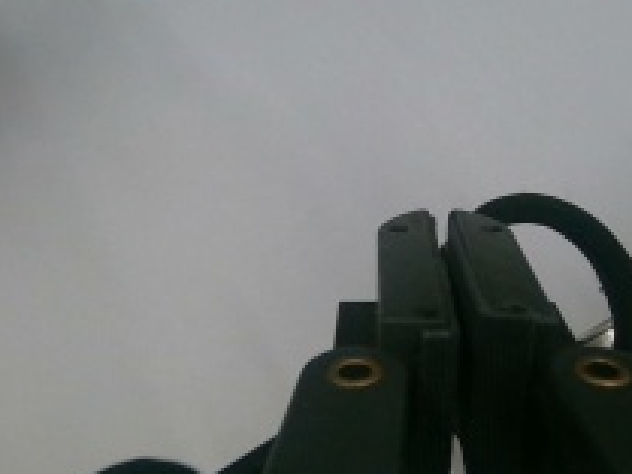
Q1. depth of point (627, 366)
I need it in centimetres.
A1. roughly 6.7 centimetres

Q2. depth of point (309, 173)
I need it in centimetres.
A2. roughly 27.6 centimetres

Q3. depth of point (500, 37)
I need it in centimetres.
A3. roughly 31.9 centimetres

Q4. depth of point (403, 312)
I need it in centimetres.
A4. roughly 7.7 centimetres

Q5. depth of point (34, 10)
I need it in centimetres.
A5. roughly 32.9 centimetres

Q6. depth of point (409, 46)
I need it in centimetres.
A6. roughly 31.5 centimetres

